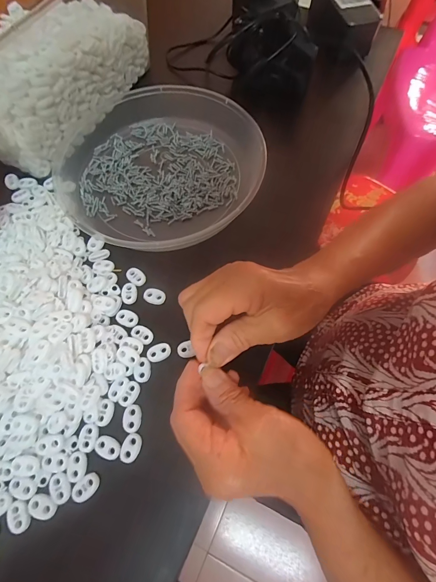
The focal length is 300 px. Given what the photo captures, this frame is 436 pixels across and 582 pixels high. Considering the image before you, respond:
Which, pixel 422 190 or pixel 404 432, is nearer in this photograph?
pixel 404 432

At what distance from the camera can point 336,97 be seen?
1.478 ft

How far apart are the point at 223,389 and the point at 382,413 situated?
144 mm

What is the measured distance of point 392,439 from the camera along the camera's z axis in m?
0.241

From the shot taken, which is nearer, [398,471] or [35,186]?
[398,471]

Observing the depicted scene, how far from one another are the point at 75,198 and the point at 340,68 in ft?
1.439

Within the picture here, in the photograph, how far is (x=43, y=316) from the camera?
27.6cm

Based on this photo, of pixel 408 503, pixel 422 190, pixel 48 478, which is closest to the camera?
pixel 408 503

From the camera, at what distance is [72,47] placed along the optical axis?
32.8cm

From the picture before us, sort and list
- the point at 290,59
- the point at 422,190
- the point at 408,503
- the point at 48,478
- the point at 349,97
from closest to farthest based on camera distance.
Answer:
the point at 408,503 < the point at 48,478 < the point at 422,190 < the point at 290,59 < the point at 349,97

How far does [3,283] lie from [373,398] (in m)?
0.356

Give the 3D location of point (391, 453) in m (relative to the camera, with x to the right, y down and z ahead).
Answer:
(0.138, 0.129, 0.239)

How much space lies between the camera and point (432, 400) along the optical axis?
21.4 centimetres

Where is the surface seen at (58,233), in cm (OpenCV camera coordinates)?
(-17.5, -6.3, 33.0)

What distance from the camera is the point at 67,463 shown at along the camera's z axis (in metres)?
0.251

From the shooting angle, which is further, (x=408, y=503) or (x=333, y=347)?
(x=333, y=347)

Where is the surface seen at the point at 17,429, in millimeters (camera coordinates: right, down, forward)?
(-167, 115, 251)

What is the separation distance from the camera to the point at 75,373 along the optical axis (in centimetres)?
26.2

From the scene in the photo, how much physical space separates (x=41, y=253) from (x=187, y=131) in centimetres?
24.1

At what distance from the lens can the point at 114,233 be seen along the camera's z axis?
0.341 metres

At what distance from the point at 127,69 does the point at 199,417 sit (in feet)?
1.500

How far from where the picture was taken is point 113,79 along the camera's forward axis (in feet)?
1.302

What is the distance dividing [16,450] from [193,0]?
0.717 m
